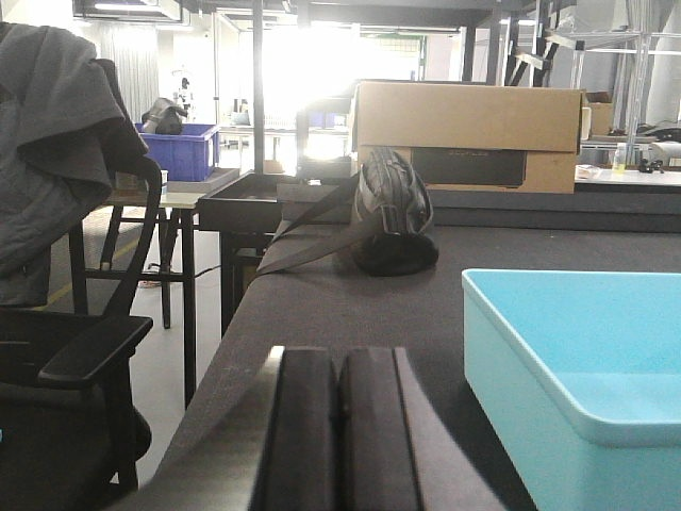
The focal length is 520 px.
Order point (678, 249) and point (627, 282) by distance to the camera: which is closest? Point (627, 282)
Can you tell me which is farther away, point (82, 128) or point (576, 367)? Point (82, 128)
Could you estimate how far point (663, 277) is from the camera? 50 cm
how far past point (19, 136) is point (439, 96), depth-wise 19 cm
